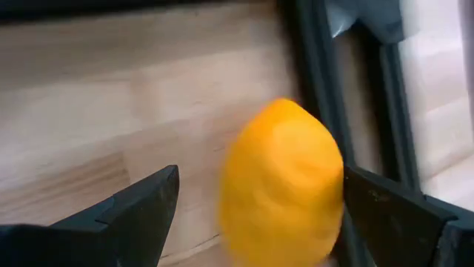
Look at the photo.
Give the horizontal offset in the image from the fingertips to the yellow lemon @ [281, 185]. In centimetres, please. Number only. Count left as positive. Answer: -0.5
